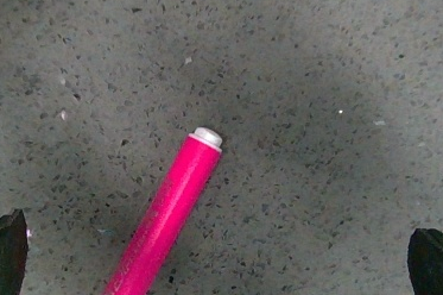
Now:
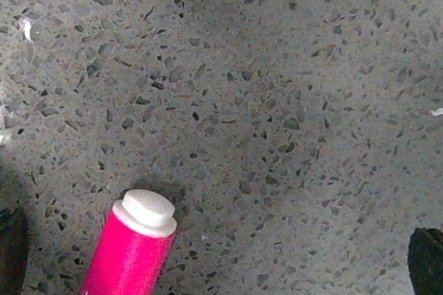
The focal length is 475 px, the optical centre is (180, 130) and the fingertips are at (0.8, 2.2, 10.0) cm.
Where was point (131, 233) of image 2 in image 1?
[199, 144]
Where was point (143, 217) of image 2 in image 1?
[207, 137]
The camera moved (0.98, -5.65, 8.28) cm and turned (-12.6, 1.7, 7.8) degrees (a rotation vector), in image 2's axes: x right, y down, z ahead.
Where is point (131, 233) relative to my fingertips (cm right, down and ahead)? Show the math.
Match in image 1: (199, 144)
Lens distortion: small
Without the rotation = (199, 144) rotated by (12.6, -1.7, -7.8) degrees = (180, 37)
Shift in y = 37 - 233 = -196 px
Pixels from centre = 37 - 130 = -93 px
Depth = (focal length * move down - pixels from centre * move ahead) / shift = (475 * (-5.65) - (-93) * 8.28) / (-196) = (-2683.75 - (-770.04)) / (-196) = -1913.71 / (-196) = 9.8 cm
Right of the camera = (x - centre x) * depth / focal length = (131 - 180) * 9.8 / 475 = -1.0 cm
Down from the camera = (y - centre y) * depth / focal length = (233 - 130) * 9.8 / 475 = 2.1 cm
From the fingertips = (right, down, depth) - fingertips = (-1.0, 2.1, 9.8) - (0.8, 2.2, 10.0) = (-1.8, -0.1, -0.2) cm
Would the fingertips close on that exact spot? yes
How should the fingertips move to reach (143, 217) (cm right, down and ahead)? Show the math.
Match in image 1: (207, 137)
Lens distortion: small
Without the rotation = (207, 137) rotated by (12.6, -1.7, -7.8) degrees = (187, 29)
Shift in y = 29 - 217 = -188 px
Pixels from centre = 29 - 130 = -101 px
Depth = (focal length * move down - pixels from centre * move ahead) / shift = (475 * (-5.65) - (-101) * 8.28) / (-188) = (-2683.75 - (-836.28)) / (-188) = -1847.47 / (-188) = 9.8 cm
Right of the camera = (x - centre x) * depth / focal length = (143 - 180) * 9.8 / 475 = -0.8 cm
Down from the camera = (y - centre y) * depth / focal length = (217 - 130) * 9.8 / 475 = 1.8 cm
From the fingertips = (right, down, depth) - fingertips = (-0.8, 1.8, 9.8) - (0.8, 2.2, 10.0) = (-1.6, -0.4, -0.2) cm
Would the fingertips close on that exact spot? yes
